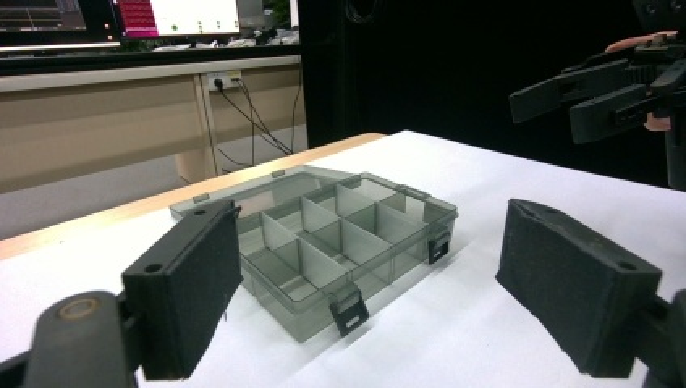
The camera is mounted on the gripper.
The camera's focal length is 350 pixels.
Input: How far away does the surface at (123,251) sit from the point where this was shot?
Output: That's 355mm.
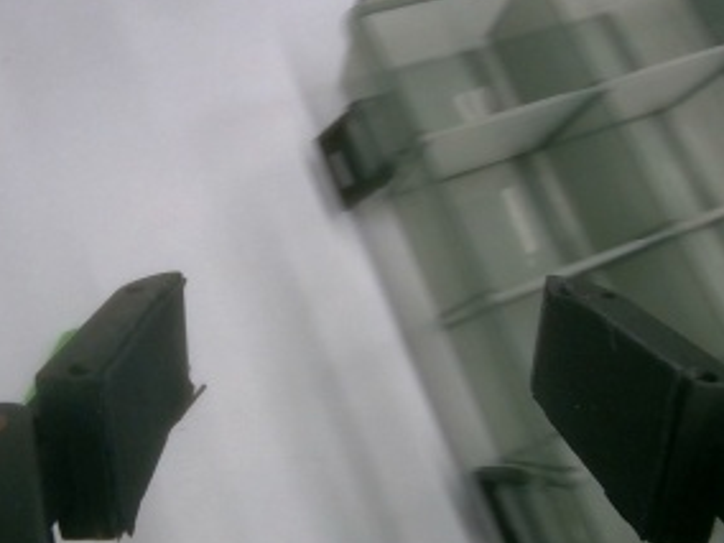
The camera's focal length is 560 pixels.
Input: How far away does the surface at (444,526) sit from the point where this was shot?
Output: That's 173mm.
